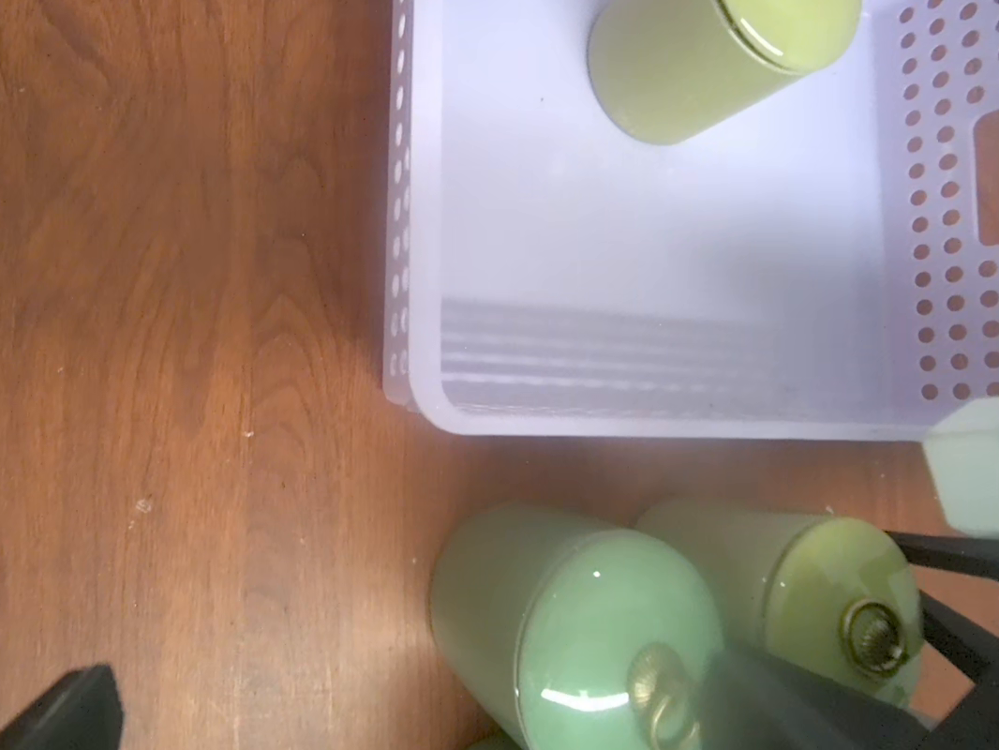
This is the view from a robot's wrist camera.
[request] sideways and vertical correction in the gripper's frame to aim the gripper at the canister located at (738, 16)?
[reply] The gripper should go 12.6 cm to the right and 7.7 cm up.
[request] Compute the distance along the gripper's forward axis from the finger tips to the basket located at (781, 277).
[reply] About 25.8 cm along the axis.
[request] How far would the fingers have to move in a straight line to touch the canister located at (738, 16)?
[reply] I'd put it at 25.5 cm.
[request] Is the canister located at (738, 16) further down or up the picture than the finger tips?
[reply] The canister located at (738, 16) is further up in the picture.
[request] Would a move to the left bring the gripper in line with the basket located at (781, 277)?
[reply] no
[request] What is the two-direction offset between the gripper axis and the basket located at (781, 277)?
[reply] The alignment correction needed for the basket located at (781, 277) in the gripper's own frame is 20.2 cm to the right and 4.8 cm down.
